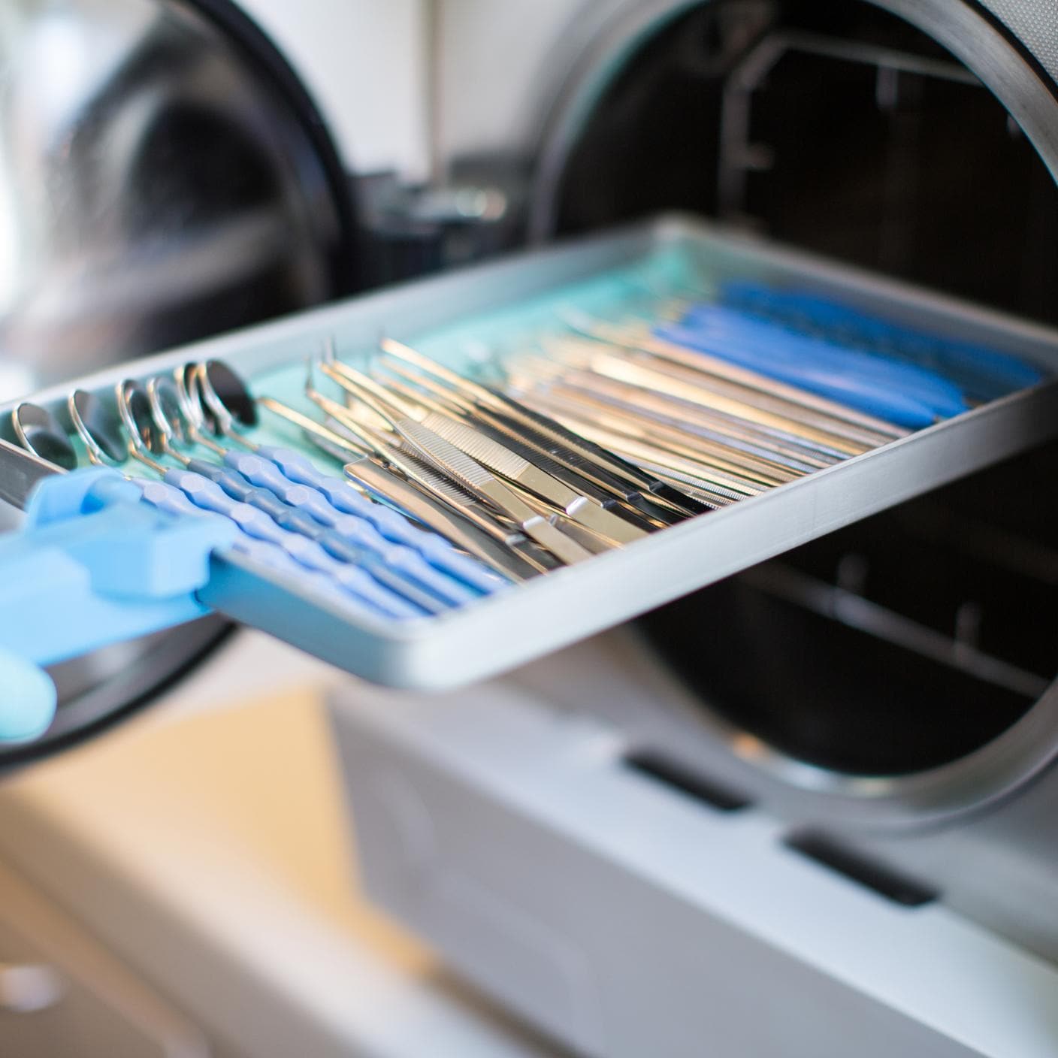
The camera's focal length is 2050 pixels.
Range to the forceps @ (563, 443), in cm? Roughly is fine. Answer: 70 cm.
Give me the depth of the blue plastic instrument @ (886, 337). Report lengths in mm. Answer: 804 mm.
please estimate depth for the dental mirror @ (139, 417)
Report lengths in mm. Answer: 721 mm.
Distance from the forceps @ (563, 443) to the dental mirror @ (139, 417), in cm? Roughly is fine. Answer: 15 cm.
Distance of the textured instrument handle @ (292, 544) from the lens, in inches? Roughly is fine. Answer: 25 in.
